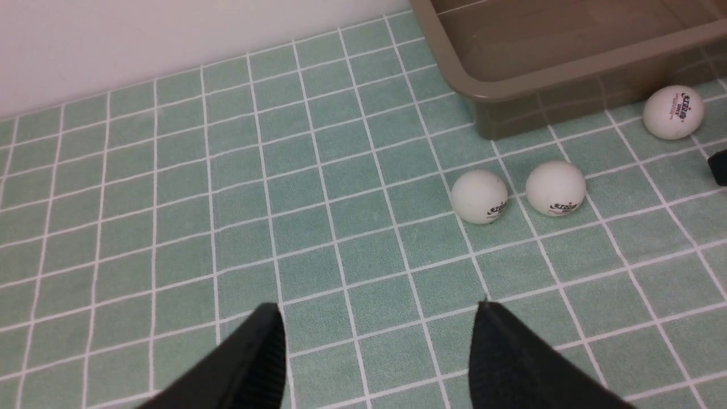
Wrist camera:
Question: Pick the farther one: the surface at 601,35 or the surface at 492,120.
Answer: The surface at 601,35.

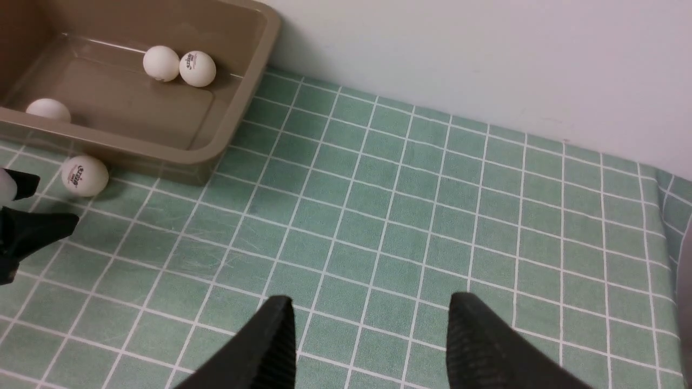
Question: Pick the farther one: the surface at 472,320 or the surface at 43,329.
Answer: The surface at 43,329.

